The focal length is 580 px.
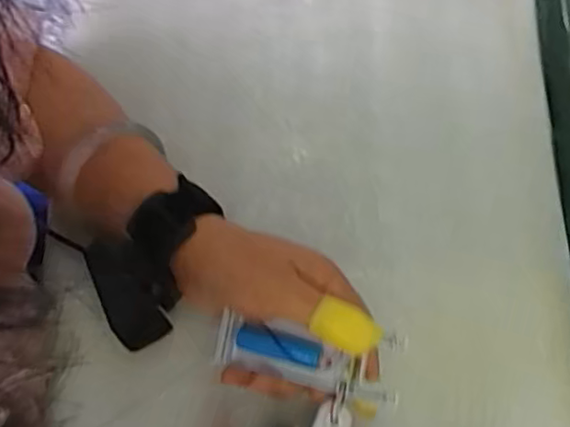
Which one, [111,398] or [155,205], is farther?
[111,398]

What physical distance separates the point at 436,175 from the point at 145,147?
0.654 feet

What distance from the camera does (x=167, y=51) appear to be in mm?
435

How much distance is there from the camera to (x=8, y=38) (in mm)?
395

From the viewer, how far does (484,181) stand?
403 mm

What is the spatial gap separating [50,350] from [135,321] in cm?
7.2

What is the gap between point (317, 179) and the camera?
0.416 metres

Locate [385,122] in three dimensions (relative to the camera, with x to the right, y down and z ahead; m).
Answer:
(0.074, -0.067, 0.427)

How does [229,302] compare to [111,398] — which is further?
[111,398]

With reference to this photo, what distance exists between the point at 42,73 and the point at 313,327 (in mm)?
258

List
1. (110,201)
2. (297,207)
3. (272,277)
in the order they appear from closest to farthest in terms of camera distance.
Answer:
1. (272,277)
2. (110,201)
3. (297,207)

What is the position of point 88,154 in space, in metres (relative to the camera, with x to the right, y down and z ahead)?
(-0.122, -0.037, 0.362)

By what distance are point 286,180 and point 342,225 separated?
2.03 inches

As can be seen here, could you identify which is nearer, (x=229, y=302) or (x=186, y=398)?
(x=229, y=302)

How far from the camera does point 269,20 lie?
451 mm

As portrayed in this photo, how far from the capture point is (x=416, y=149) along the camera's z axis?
0.417m

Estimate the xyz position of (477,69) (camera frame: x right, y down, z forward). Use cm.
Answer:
(14.5, -10.8, 43.8)

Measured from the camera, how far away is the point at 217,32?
0.444 metres

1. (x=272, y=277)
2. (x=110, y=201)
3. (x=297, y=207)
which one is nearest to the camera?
(x=272, y=277)

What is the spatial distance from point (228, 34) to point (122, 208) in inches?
6.66

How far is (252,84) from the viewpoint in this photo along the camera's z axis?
435 mm

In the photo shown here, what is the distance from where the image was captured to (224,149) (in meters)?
0.419

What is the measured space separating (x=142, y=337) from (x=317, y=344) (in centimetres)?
10.2
